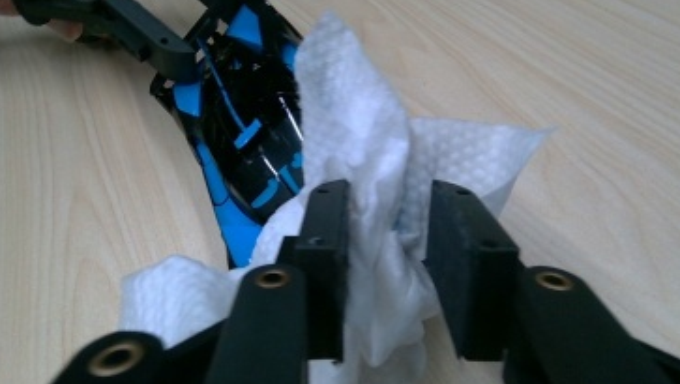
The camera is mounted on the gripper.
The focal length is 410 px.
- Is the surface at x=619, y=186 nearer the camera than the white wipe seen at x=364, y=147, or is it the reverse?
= white wipe seen at x=364, y=147
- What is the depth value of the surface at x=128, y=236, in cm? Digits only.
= 17.3
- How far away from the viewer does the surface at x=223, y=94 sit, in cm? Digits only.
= 16.4
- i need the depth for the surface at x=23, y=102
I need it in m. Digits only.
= 0.247
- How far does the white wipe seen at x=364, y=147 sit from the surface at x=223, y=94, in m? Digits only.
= 0.091
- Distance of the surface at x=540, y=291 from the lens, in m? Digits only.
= 0.063
